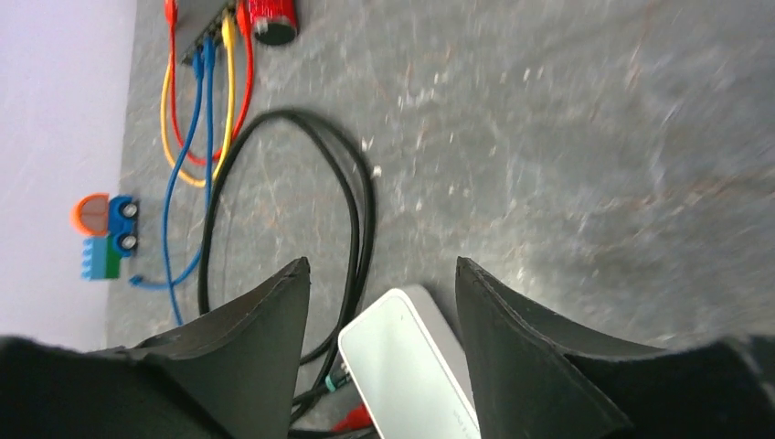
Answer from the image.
**Question:** Figure out the distance from the fingertips to the red plug at 356,421. Give it in inches. Use a full sentence.
**Answer:** The Euclidean distance from the gripper fingertips to the red plug at 356,421 is 6.5 in.

**Question:** What is the depth gap between the gripper fingertips and the red glitter tube at 281,34, along the approach direction only in inches? Use a full sentence.
**Answer:** The axial distance from the jaws to the red glitter tube at 281,34 is 10.4 in.

**Question:** Say whether the arm needs to shift left or right to align with the red glitter tube at 281,34. Use a full sentence.
**Answer:** The red glitter tube at 281,34 is positioned to the gripper's left.

